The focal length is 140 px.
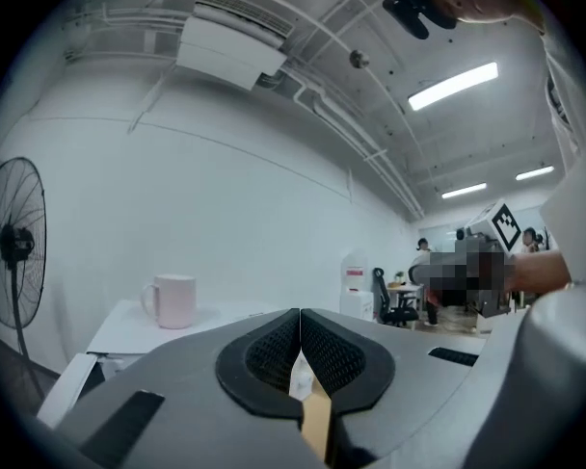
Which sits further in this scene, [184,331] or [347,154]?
[347,154]

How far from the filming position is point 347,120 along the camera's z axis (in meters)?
1.370

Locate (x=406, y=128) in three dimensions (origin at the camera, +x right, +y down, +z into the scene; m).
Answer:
(2.198, -2.093, 2.025)

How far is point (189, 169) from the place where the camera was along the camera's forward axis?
926mm

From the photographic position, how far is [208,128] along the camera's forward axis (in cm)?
104.3

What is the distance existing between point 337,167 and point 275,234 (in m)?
1.538

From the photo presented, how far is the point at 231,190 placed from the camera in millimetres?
1107

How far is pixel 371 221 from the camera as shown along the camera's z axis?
234.7 cm

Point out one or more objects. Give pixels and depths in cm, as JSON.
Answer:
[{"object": "pink mug", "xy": [172, 299], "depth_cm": 20.2}]

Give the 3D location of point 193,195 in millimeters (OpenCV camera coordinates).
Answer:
(-728, -290, 930)

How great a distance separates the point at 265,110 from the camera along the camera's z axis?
1467mm

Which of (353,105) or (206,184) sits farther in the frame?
(353,105)

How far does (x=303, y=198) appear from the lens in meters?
1.535

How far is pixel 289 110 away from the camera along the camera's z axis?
1.665 m

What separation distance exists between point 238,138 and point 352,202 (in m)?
1.723

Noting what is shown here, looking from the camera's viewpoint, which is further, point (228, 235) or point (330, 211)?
point (330, 211)

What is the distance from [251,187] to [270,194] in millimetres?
189

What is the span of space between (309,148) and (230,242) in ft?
5.076
